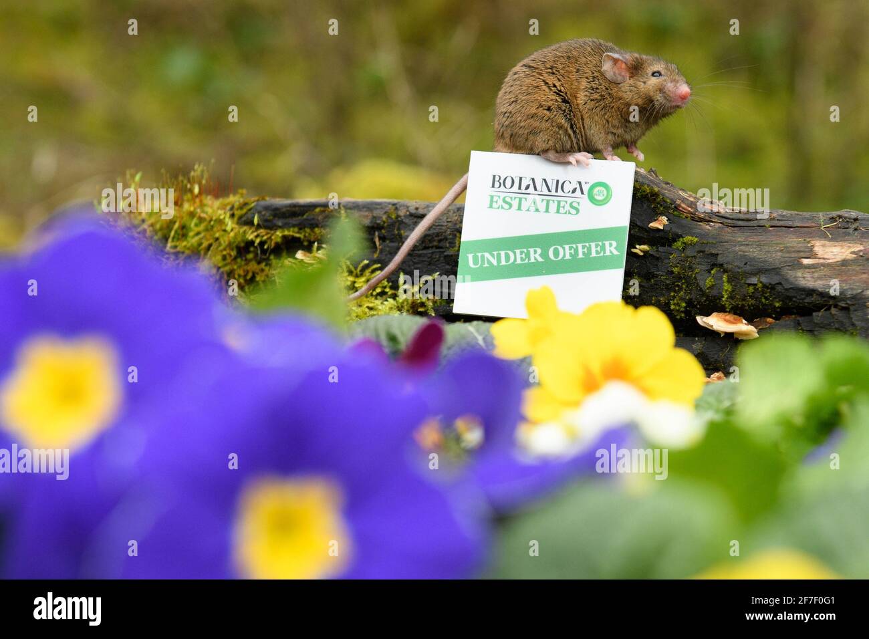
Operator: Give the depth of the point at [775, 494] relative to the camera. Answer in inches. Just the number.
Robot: 7.6
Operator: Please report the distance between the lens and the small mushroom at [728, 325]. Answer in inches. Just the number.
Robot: 16.8
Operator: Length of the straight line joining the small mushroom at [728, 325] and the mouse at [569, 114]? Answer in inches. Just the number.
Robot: 4.3
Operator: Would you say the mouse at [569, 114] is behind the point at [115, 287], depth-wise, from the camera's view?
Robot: Yes
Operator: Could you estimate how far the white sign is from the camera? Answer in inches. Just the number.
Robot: 16.6
